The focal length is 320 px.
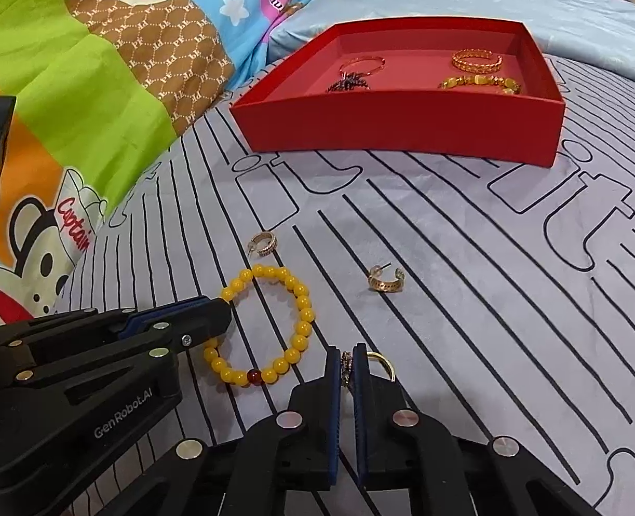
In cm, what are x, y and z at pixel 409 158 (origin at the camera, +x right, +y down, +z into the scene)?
(6.1, -6.8, 20.5)

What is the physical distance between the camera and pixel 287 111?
21.7cm

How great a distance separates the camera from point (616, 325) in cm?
10.0

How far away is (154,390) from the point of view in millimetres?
85

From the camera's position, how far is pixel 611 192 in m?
0.139

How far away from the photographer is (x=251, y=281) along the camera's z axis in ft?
0.613

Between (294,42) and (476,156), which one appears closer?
(476,156)

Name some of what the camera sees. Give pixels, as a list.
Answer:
- bright cartoon-monkey patchwork quilt (85, 58)

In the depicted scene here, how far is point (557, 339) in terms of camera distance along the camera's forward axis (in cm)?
11.1

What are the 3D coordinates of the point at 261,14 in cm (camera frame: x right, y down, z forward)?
(-11.0, -43.7, 44.9)

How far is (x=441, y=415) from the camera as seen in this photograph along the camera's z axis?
0.113 metres

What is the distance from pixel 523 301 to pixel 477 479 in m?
0.098

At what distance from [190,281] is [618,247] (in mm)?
266

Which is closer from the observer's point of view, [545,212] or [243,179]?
[545,212]

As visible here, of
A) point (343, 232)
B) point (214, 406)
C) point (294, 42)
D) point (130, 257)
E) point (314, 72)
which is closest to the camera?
point (214, 406)

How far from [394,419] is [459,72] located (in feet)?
1.093

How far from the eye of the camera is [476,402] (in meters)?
0.111

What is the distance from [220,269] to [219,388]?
7.8 cm
